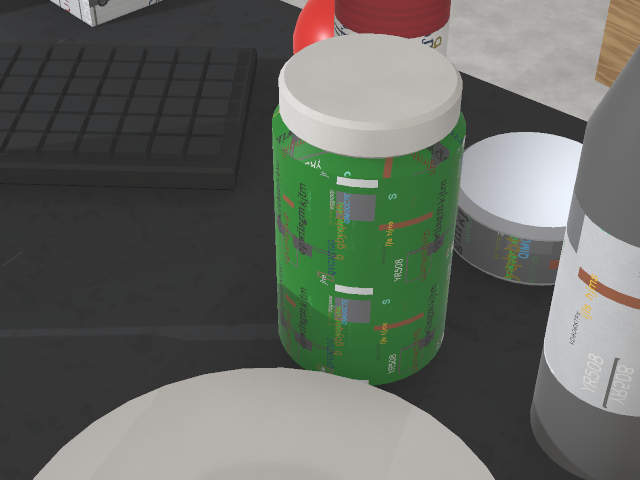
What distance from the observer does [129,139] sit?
1.801 ft

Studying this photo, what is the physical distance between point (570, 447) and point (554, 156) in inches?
6.48

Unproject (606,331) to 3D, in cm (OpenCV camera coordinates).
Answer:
(9.7, 3.1, 35.3)

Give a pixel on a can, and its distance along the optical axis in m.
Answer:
[516,205], 0.476 m

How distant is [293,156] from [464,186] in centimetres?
13.9

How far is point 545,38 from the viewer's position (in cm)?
194.4

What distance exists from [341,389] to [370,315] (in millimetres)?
35

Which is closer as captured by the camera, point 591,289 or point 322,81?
point 591,289

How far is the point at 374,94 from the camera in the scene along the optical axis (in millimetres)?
367

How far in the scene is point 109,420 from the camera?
40.3 centimetres

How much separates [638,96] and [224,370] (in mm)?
214

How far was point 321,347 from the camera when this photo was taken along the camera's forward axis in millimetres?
421

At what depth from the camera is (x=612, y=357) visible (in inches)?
14.10

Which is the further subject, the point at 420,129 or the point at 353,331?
the point at 353,331

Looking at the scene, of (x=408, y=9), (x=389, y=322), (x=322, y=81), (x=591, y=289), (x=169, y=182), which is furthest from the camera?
(x=169, y=182)

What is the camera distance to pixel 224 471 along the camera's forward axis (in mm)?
397

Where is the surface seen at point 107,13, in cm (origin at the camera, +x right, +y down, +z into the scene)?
(-14.0, -14.9, 68.3)

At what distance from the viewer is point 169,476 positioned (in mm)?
393
